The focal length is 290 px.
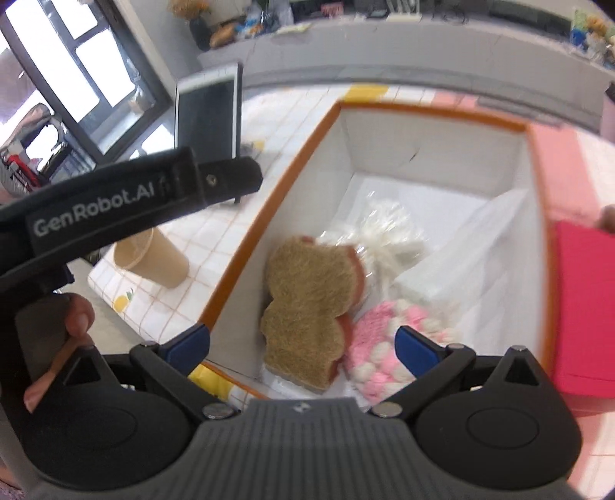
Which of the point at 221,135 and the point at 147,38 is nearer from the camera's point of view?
the point at 221,135

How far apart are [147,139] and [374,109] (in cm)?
222.1

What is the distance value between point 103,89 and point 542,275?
3482 millimetres

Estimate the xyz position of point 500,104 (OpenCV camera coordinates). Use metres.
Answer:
(0.906, -0.713, 0.958)

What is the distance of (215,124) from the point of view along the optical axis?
1.167 feet

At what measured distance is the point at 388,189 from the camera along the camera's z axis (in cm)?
33.1

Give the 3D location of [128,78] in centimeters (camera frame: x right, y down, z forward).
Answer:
(-192.5, -197.5, 225.8)

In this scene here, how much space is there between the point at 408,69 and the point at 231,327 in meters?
1.676

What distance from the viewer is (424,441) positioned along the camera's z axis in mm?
45

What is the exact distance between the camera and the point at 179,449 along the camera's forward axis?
44 mm

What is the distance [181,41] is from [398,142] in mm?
2490

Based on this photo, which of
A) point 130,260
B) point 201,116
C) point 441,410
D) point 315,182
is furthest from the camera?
point 201,116

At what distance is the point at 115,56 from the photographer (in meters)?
1.957

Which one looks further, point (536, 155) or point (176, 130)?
point (176, 130)

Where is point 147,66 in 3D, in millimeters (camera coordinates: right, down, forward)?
(-1303, -1596, 1726)

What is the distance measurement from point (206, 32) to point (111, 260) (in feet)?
7.296

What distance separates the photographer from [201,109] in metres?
0.359

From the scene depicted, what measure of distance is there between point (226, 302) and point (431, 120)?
0.841 feet

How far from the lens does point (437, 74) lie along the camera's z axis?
119.6cm

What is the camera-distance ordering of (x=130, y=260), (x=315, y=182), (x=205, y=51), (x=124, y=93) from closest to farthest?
1. (x=315, y=182)
2. (x=130, y=260)
3. (x=205, y=51)
4. (x=124, y=93)

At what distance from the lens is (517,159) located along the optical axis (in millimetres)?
220

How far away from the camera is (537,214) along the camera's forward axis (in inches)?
6.08

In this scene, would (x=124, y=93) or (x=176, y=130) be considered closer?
(x=176, y=130)
